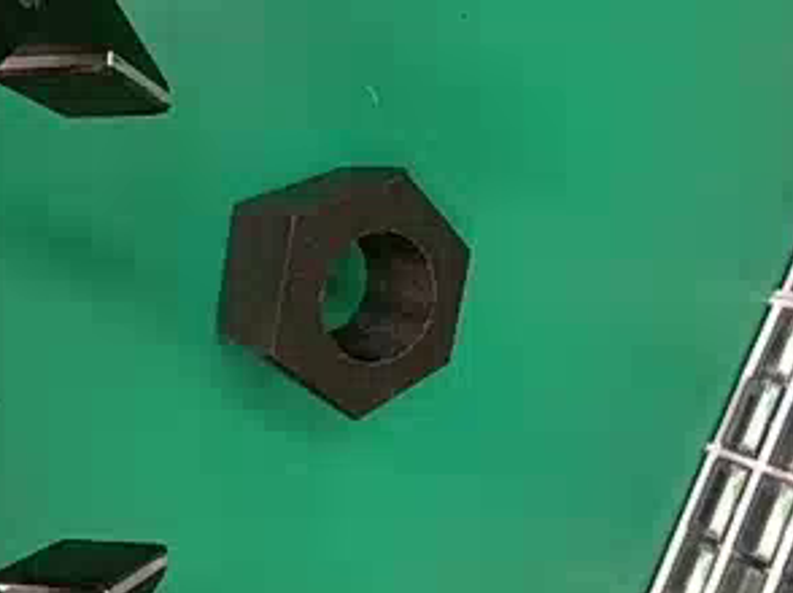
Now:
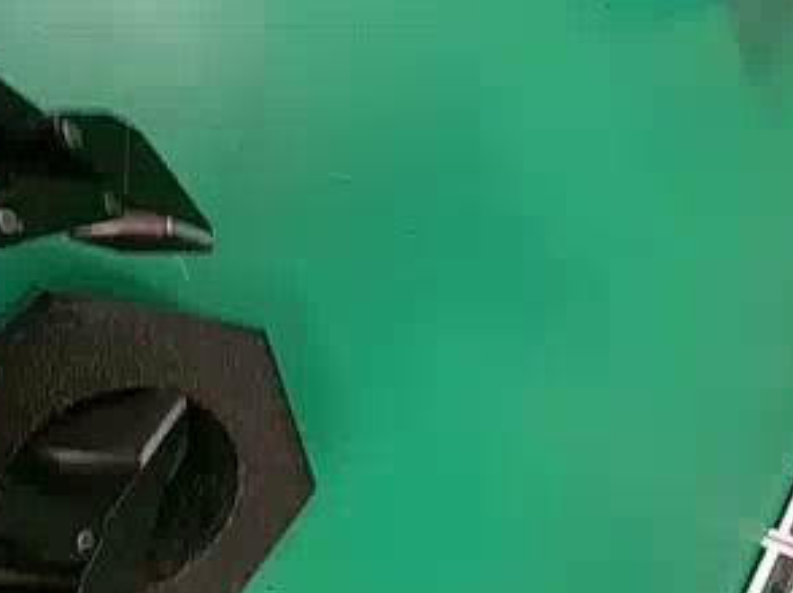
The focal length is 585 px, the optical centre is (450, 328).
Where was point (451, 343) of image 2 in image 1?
[542, 142]
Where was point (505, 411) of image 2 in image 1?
[581, 195]
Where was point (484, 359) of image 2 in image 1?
[564, 154]
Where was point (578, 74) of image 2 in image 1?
out of view
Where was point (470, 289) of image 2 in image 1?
[552, 97]
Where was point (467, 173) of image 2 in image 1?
out of view
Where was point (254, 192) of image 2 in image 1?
[408, 31]
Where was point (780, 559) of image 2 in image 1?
[784, 311]
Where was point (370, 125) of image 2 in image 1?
out of view
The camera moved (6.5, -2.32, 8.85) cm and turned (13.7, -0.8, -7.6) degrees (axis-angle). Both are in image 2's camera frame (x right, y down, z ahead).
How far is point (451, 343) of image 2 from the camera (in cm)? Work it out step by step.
In image 1: (542, 142)
Lens distortion: small
Without the rotation = (542, 142) rotated by (-13.7, 0.8, 7.6) degrees = (560, 301)
Shift in x = 560 - 451 = 109 px
Pixels from centre = 560 - 450 = 110 px
Depth = (focal length * move right - pixels from centre * move ahead) / shift = (585 * 6.5 - 110 * 8.85) / 109 = (3802.5 - 973.5) / 109 = 2829 / 109 = 26.0 cm
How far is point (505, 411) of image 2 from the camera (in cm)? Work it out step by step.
In image 1: (581, 195)
Lens distortion: small
Without the rotation = (581, 195) rotated by (-13.7, 0.8, 7.6) degrees = (594, 355)
Shift in x = 594 - 505 = 89 px
Pixels from centre = 594 - 450 = 144 px
Depth = (focal length * move right - pixels from centre * move ahead) / shift = (585 * 6.5 - 144 * 8.85) / 89 = (3802.5 - 1274.4) / 89 = 2528.1 / 89 = 28.4 cm
